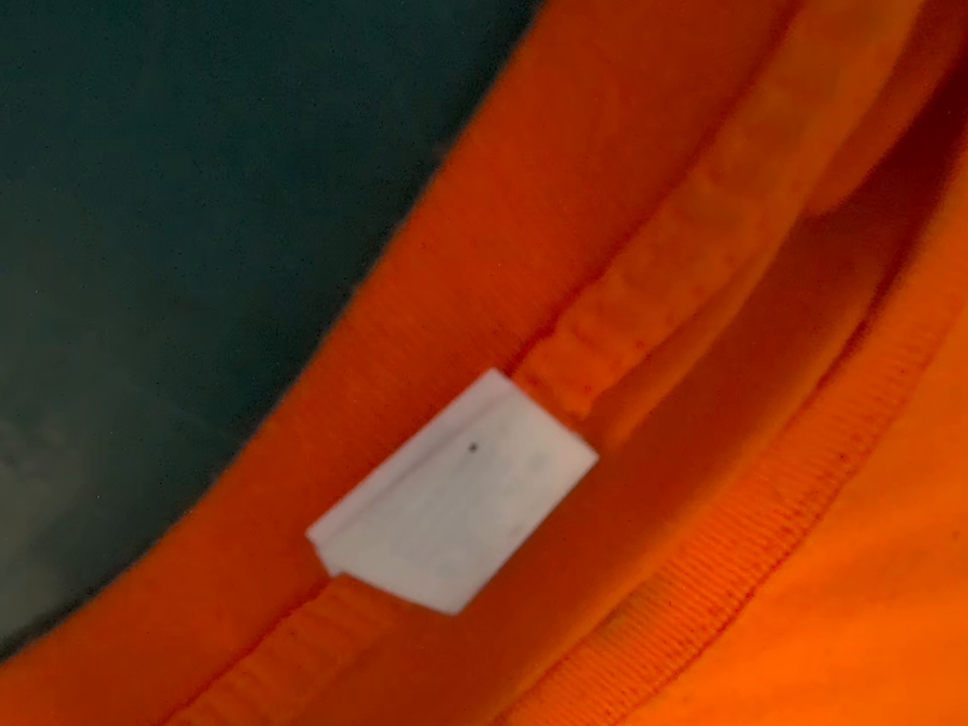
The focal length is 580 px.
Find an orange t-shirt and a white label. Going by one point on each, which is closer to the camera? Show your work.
Orange t-shirt: pixel (922, 655), depth ≈ 10.7 cm
White label: pixel (440, 515), depth ≈ 7.0 cm
Depths: 7.0 < 10.7
Answer: white label
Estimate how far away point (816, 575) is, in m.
0.093
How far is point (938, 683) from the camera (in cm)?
11.2
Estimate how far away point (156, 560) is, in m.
0.065
